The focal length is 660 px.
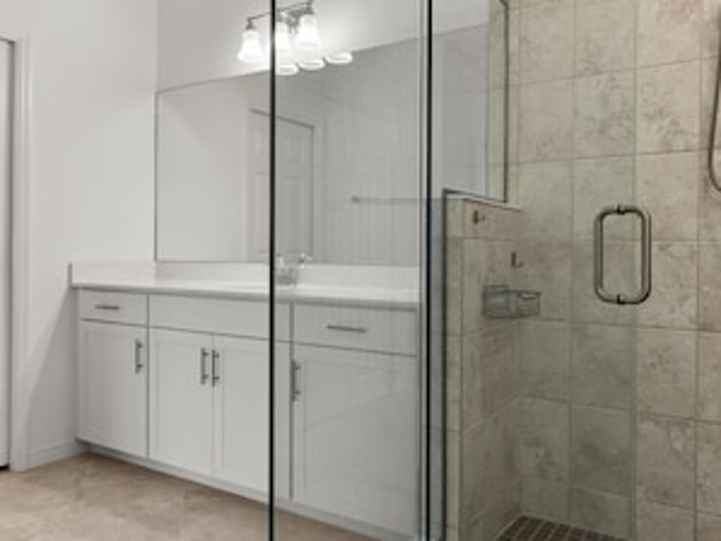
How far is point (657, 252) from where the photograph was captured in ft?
7.18

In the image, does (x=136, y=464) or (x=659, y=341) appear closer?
(x=659, y=341)

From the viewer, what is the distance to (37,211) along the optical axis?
115 inches

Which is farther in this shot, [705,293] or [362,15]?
[705,293]

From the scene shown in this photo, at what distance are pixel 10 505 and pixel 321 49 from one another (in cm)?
220

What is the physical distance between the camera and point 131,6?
132 inches

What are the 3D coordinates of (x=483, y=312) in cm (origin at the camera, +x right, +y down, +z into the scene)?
(25, 9, 139)

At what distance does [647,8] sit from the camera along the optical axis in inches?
85.7

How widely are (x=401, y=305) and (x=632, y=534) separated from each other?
0.98 metres

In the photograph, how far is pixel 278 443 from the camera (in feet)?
4.21

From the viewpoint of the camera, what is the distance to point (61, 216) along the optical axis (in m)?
3.02

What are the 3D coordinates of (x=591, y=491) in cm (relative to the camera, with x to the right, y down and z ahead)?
(53, 52, 161)

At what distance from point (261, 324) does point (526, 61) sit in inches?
54.3

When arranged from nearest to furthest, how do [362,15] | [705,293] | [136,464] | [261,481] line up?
[362,15], [705,293], [261,481], [136,464]

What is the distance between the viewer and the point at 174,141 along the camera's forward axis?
342 centimetres

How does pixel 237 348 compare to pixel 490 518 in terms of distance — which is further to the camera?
pixel 237 348

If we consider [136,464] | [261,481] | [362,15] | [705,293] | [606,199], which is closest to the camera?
[362,15]

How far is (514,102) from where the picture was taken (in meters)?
1.48

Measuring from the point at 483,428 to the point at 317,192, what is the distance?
60 cm

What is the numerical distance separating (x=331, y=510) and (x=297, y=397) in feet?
0.73

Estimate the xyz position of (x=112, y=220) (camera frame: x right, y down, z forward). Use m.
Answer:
(-1.28, -0.25, 3.27)

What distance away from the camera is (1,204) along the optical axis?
2.83m

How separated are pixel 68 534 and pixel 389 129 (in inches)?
74.1
